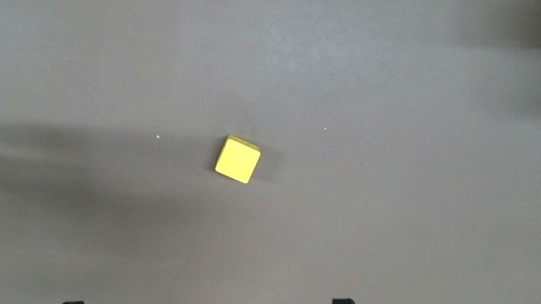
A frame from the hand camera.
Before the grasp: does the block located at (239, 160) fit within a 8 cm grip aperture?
yes

